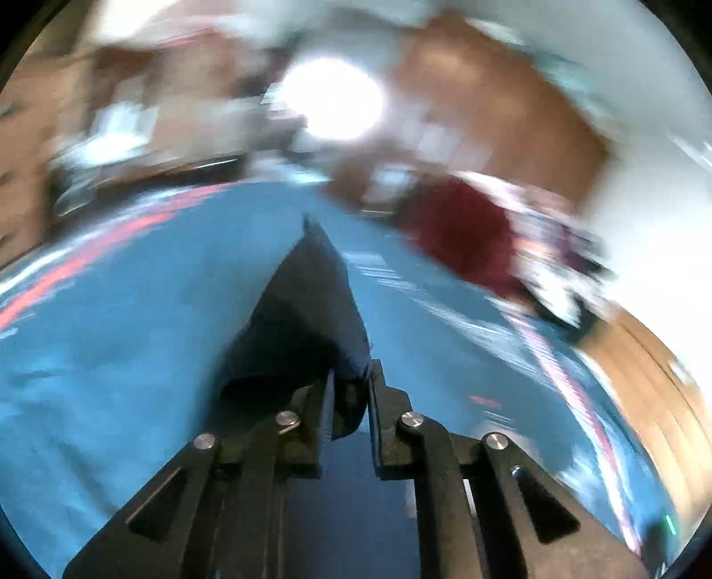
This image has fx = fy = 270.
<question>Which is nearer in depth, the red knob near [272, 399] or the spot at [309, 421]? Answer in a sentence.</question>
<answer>This image doesn't seem to have a red knob in it.</answer>
<question>Give the pixel coordinates of the blue bedcover.</question>
<answer>[133, 334]</answer>
